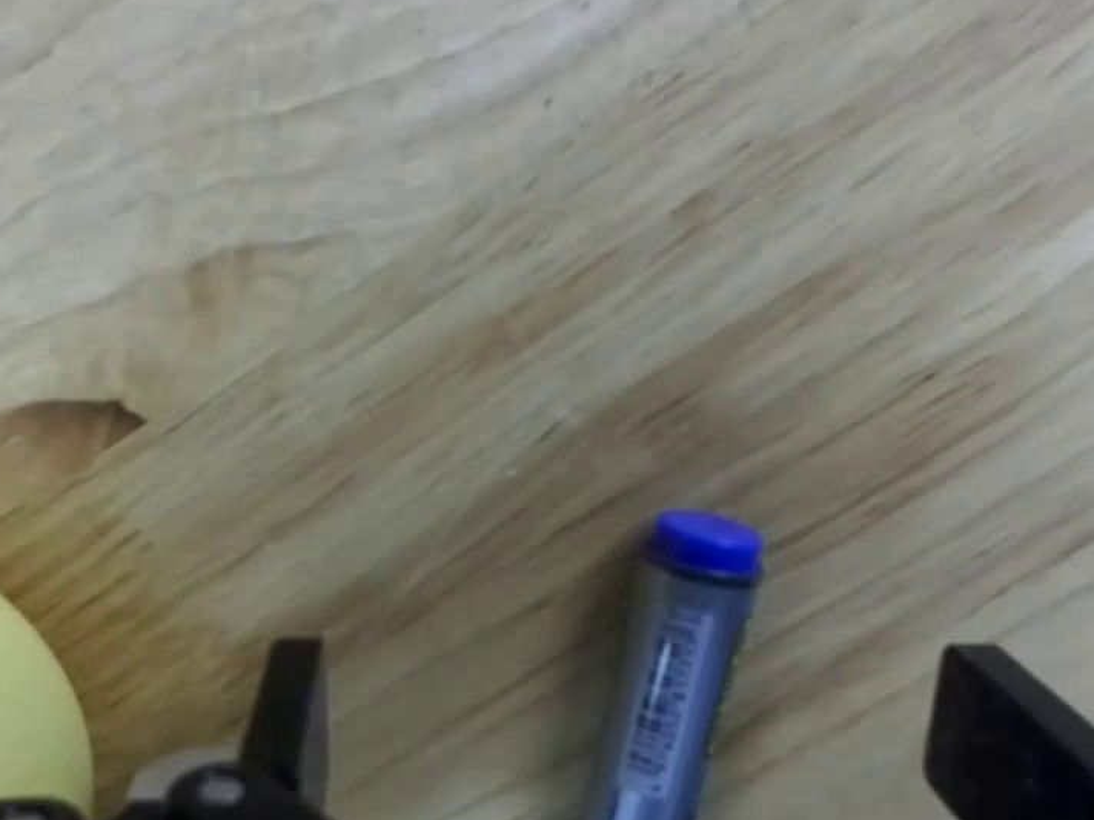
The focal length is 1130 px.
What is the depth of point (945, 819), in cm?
20.6
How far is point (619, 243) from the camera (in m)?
0.173
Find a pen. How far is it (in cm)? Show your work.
Location: (659, 730)
Edges: (614, 717), (711, 740)
Apparent span = √((711 − 614)² + (740 − 717)²) = 100 px
Physical span ≈ 1.5 cm
Depth = focal length × physical span ÷ apparent span = 1130 × 1.5 ÷ 100 = 16.9 cm
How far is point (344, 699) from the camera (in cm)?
19.3
